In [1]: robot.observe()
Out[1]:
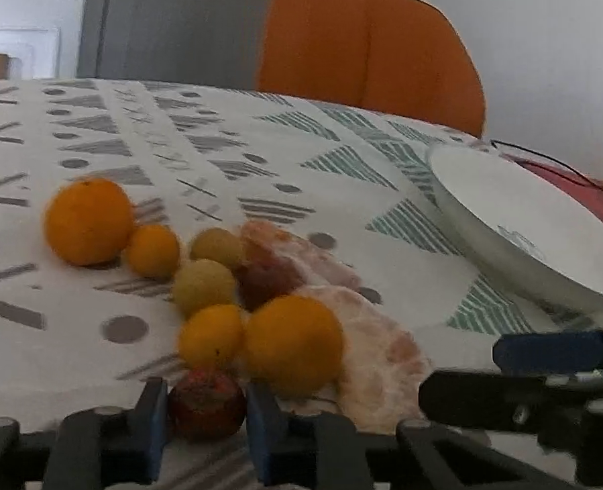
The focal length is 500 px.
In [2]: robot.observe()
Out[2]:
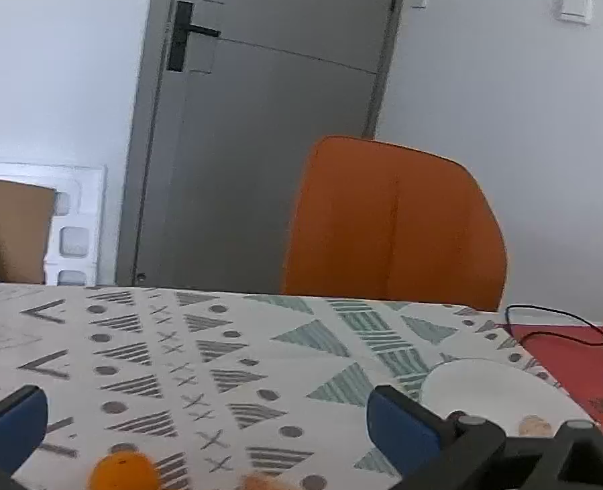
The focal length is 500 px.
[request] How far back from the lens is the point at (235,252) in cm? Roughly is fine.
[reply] 187
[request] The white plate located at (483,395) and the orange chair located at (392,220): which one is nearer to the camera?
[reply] white plate
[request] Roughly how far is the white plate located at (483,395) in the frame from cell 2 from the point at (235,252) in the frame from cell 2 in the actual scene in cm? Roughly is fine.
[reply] 148
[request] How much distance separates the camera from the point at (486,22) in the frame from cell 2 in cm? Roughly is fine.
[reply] 132
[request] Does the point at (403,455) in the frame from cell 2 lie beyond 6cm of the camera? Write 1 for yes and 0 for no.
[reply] 1
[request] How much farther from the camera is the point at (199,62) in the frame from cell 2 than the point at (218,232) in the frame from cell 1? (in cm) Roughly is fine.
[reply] 133
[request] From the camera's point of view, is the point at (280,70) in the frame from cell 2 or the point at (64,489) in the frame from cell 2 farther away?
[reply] point at (280,70) in the frame from cell 2
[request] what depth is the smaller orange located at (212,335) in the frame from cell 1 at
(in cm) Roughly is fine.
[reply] 18
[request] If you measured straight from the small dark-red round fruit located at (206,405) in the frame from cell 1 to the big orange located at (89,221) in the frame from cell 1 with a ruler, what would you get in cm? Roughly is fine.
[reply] 11
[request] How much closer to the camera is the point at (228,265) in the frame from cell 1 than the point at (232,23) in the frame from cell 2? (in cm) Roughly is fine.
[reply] 133
